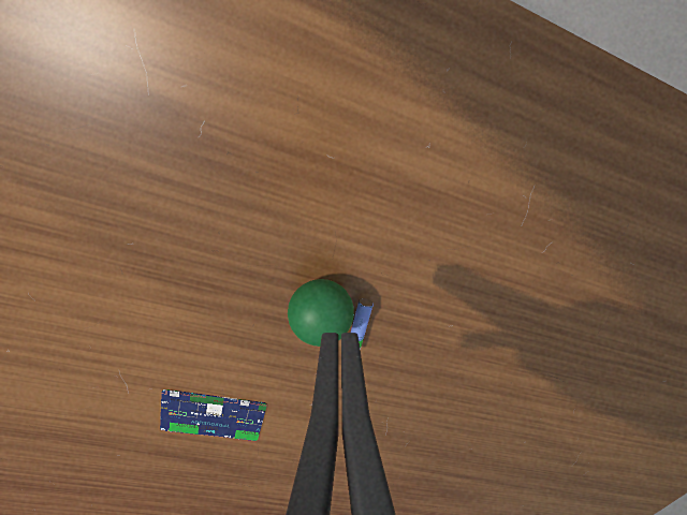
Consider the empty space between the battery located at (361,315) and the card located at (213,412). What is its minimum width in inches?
roughly 4 inches
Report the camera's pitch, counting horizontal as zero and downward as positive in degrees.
roughly 62 deg
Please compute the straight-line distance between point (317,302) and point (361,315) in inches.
roughly 2 inches
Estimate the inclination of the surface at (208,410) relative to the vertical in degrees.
roughly 90 deg
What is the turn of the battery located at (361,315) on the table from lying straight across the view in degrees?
roughly 79 deg
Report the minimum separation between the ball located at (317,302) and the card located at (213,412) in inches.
roughly 4 inches
